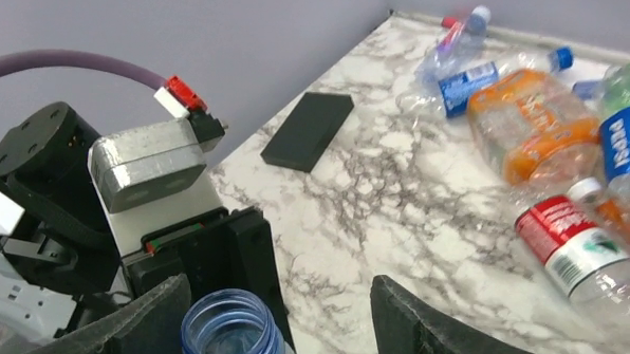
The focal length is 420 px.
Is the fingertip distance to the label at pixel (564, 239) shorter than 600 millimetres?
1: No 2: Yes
2: Yes
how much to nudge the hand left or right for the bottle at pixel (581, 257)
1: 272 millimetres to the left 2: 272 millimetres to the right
2: 272 millimetres to the right
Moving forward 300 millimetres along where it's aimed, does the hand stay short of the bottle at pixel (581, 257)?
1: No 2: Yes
1: No
